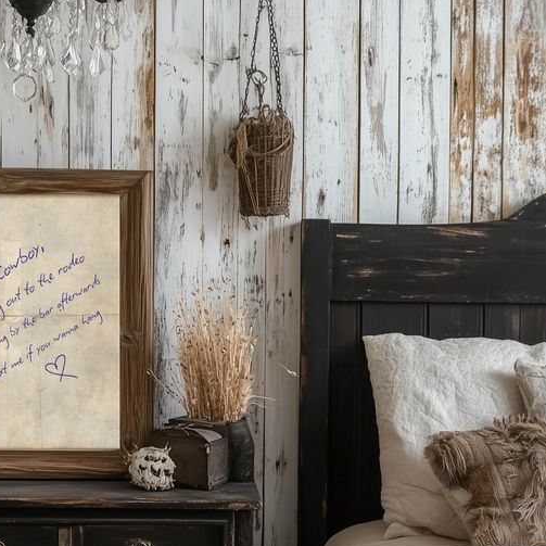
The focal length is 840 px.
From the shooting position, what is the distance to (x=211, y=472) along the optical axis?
2.18 m

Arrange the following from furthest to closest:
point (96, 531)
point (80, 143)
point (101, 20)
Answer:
1. point (80, 143)
2. point (96, 531)
3. point (101, 20)

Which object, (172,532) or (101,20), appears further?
(172,532)

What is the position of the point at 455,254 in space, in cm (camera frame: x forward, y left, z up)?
(249, -53, 5)

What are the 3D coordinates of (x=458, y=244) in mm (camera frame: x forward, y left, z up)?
(2489, -544, 83)

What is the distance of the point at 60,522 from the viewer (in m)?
2.10

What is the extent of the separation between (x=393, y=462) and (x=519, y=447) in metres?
0.40

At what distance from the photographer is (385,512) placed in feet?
7.28

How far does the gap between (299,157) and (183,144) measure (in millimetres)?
349

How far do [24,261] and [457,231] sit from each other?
1.27 meters

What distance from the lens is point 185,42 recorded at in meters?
2.50

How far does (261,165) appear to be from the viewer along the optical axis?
93.7 inches

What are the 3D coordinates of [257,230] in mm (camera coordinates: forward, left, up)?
(2528, 46, 128)

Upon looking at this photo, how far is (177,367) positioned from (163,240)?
0.38 meters

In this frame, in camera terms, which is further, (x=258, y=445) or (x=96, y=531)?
(x=258, y=445)

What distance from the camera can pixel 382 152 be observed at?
101 inches

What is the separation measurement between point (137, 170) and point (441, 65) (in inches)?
38.3

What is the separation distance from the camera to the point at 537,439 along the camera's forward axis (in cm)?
191

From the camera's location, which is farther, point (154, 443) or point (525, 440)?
point (154, 443)

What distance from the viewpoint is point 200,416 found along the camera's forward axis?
2.32 m

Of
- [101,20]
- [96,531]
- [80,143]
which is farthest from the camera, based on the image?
[80,143]

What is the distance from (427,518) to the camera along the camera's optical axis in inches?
82.6

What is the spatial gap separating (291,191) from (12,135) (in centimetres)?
85
